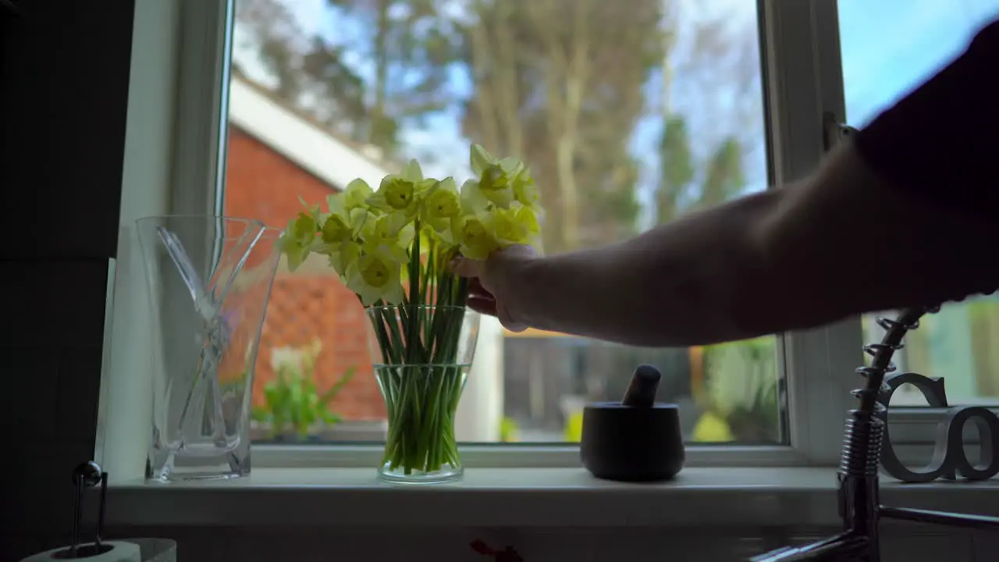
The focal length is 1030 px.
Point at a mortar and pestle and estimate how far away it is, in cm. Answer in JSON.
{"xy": [634, 434], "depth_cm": 118.1}
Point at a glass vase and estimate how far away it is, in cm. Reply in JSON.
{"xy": [204, 339], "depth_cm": 121.3}
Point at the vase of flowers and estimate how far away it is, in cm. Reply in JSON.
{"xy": [420, 289], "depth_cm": 121.8}
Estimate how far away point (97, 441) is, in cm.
116.8
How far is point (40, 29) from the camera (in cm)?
124.7
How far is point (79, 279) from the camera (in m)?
1.189
